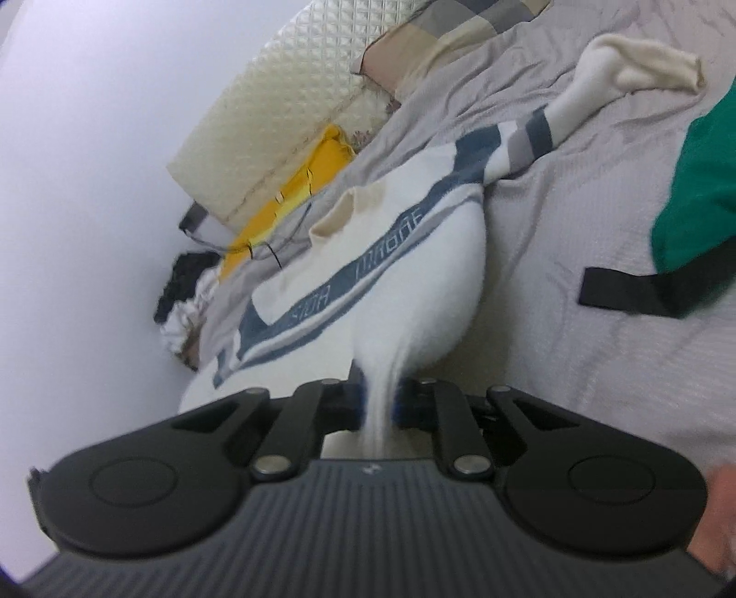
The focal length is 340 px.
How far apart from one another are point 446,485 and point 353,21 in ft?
4.068

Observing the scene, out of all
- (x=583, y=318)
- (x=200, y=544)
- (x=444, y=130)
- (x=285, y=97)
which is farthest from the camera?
(x=285, y=97)

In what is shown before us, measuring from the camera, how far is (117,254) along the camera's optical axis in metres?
1.260

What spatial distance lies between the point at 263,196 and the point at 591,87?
1140mm

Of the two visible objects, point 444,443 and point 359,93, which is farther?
point 359,93

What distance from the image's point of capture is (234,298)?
34.69 inches

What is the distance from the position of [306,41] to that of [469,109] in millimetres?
717

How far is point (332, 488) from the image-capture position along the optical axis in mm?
51

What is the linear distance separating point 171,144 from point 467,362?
4.669 ft

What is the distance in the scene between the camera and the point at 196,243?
4.663 feet

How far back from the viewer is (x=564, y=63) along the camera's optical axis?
1.568ft

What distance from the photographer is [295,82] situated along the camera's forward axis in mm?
1009

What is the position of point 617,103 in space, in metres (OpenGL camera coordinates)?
(0.322, 0.242, -0.320)

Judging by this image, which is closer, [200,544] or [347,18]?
[200,544]

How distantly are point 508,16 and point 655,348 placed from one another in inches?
41.98

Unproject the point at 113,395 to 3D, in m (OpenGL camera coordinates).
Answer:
(-0.924, -0.391, -0.891)

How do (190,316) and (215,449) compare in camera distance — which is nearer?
(215,449)

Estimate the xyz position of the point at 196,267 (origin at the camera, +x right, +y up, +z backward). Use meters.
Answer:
(-0.787, 0.075, -1.351)

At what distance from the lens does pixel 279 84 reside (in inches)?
39.65

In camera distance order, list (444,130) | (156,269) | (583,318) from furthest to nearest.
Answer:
(156,269), (444,130), (583,318)

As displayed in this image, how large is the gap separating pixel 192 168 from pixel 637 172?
137.3 centimetres

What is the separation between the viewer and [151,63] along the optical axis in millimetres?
932

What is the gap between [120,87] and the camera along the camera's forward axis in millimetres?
953
